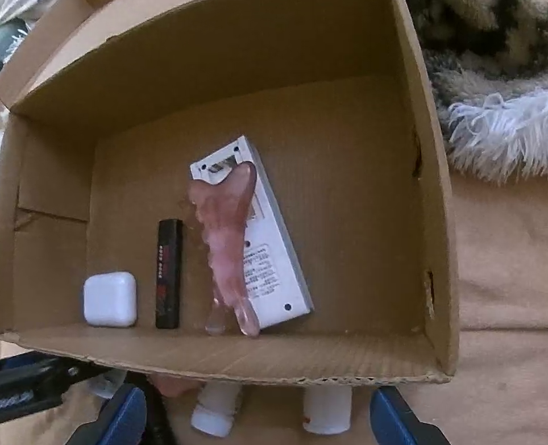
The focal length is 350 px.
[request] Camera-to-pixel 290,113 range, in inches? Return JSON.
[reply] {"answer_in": 9.4}
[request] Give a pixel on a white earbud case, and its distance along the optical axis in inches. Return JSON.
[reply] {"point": [110, 299], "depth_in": 9.6}
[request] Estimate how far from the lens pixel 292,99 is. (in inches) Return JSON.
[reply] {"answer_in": 9.5}
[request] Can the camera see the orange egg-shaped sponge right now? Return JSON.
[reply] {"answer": false}
